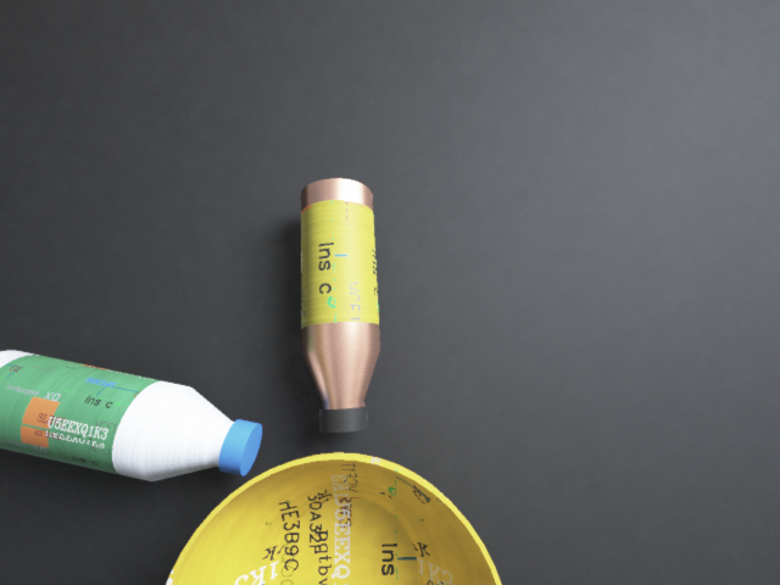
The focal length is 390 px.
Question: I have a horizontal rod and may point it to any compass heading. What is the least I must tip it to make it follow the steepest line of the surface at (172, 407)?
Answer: About 48 degrees

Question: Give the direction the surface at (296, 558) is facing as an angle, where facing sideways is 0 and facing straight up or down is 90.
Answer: About 90 degrees

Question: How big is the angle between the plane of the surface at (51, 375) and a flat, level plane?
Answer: About 48 degrees

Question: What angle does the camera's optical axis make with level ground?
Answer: About 77 degrees

